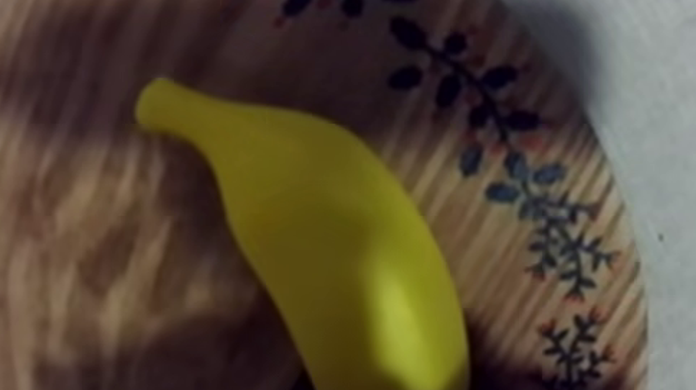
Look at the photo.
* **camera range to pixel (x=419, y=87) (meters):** 0.13
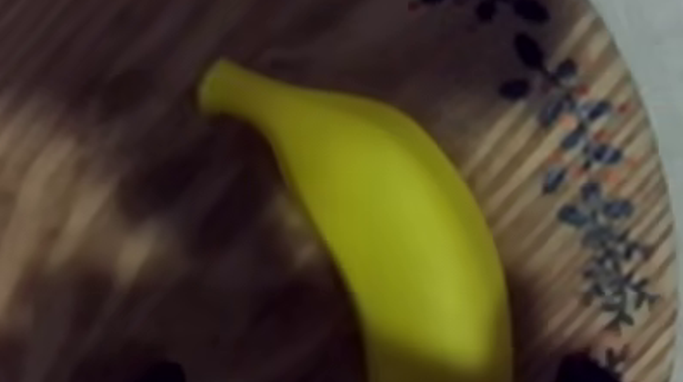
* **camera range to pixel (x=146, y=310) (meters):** 0.17
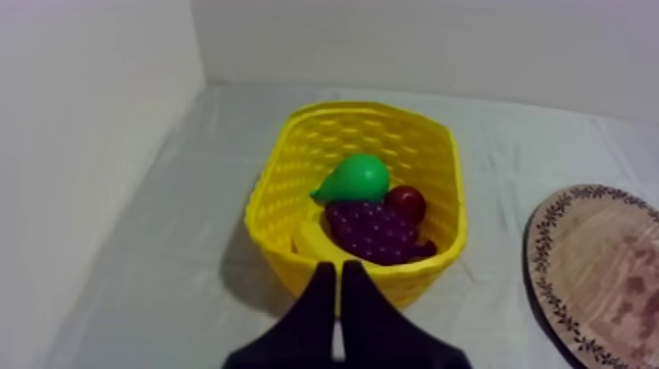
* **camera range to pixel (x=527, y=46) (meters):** 0.56
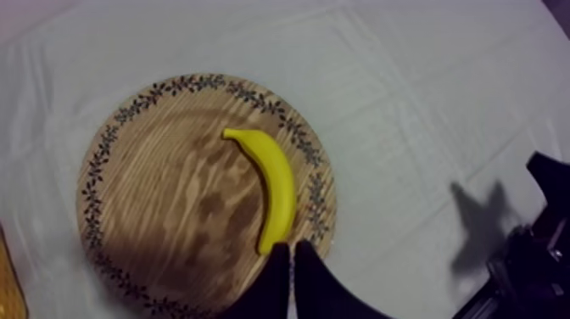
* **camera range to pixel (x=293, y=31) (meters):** 0.47
